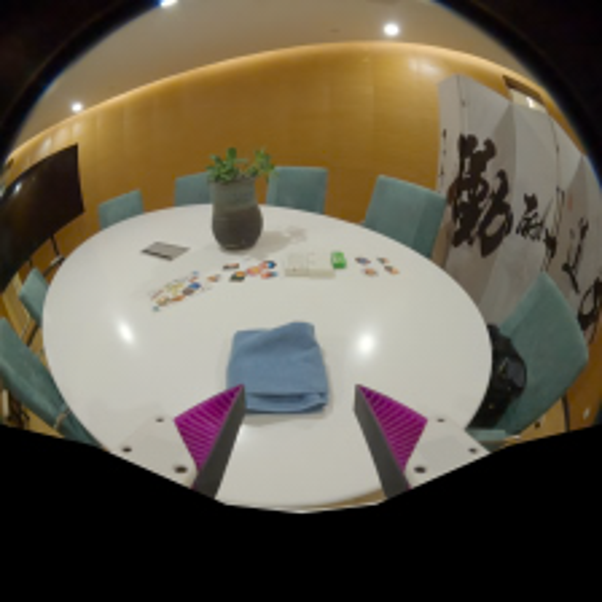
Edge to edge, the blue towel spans 0.175 m.
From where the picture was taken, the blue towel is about 0.413 m away.
